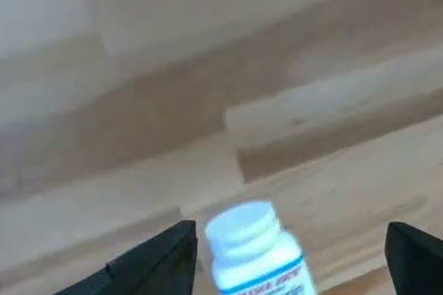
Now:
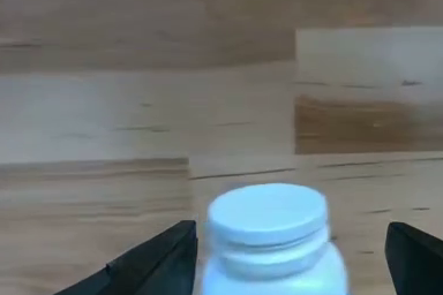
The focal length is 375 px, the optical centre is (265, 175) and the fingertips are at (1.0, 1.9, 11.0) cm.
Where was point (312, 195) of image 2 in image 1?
[263, 205]
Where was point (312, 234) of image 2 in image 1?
[270, 225]
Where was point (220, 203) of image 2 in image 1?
[210, 226]
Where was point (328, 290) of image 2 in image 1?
[289, 254]
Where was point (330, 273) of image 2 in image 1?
[288, 245]
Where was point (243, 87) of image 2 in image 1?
[201, 154]
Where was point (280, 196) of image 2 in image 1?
[244, 211]
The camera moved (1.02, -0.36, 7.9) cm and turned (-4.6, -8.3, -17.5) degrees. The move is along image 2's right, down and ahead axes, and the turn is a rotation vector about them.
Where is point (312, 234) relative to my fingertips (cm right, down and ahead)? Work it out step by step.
Same point in image 1: (270, 225)
Lens distortion: small
With the camera's turn undone = (270, 225) rotated by (4.6, 8.3, 17.5) degrees = (313, 203)
Disparity in y = 203 - 234 = -31 px
Pixels from centre = 203 - 175 = 28 px
Depth = (focal length * move down - pixels from centre * move ahead) / disparity = (375 * (-0.36) - 28 * 7.9) / (-31) = (-135 - 221.2) / (-31) = -356.2 / (-31) = 11.5 cm
Right of the camera = (x - centre x) * depth / focal length = (312 - 265) * 11.5 / 375 = 1.4 cm
Down from the camera = (y - centre y) * depth / focal length = (234 - 175) * 11.5 / 375 = 1.8 cm
Offset = (right, down, depth) - fingertips = (1.4, 1.8, 11.5) - (1.0, 1.9, 11.0) = (0.4, -0.1, 0.5) cm
If I closed now, would that point be between the fingertips? maybe
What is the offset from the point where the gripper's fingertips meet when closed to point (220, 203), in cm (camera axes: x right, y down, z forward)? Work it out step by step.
Same point in image 1: (210, 226)
Lens distortion: small
With the camera's turn undone = (210, 226) rotated by (4.6, 8.3, 17.5) degrees = (256, 185)
Disparity in x = 256 - 220 = 36 px
Pixels from centre = 256 - 265 = -9 px
Depth = (focal length * move right - pixels from centre * move ahead) / disparity = (375 * 1.02 - (-9) * 7.9) / 36 = (382.5 - (-71.1)) / 36 = 453.6 / 36 = 12.6 cm
Right of the camera = (x - centre x) * depth / focal length = (220 - 265) * 12.6 / 375 = -1.5 cm
Down from the camera = (y - centre y) * depth / focal length = (203 - 175) * 12.6 / 375 = 0.9 cm
Offset = (right, down, depth) - fingertips = (-1.5, 0.9, 12.6) - (1.0, 1.9, 11.0) = (-2.5, -1.0, 1.6) cm
If I closed now, would that point be between the fingertips? no
